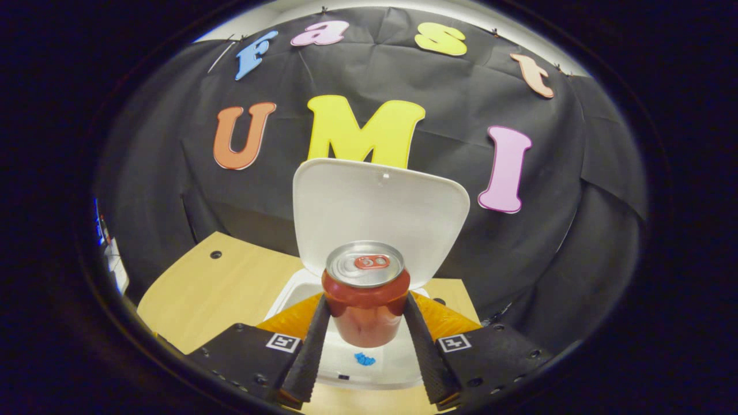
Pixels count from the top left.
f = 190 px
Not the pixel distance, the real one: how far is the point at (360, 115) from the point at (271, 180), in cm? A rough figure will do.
About 37 cm.
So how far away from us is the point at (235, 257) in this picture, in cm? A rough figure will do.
About 56 cm.
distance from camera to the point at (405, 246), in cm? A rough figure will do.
About 22 cm.
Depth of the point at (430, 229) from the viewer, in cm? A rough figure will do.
About 20 cm.
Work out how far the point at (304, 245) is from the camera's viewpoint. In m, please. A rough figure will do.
About 0.23 m.
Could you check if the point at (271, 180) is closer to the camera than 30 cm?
No.
